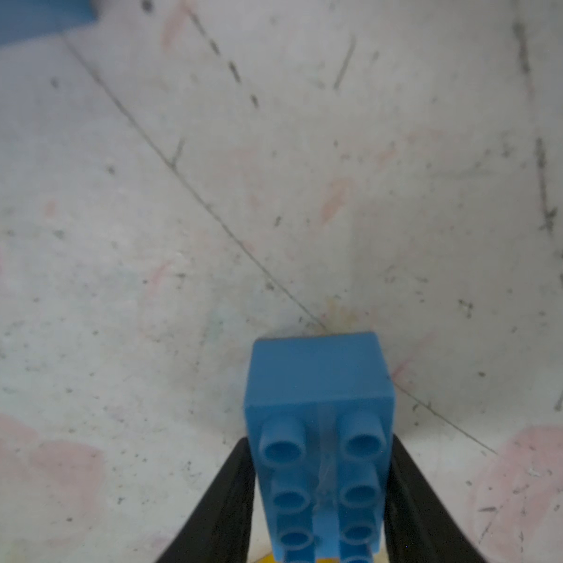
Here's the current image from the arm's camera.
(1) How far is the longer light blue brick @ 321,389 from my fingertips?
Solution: 3.8 cm
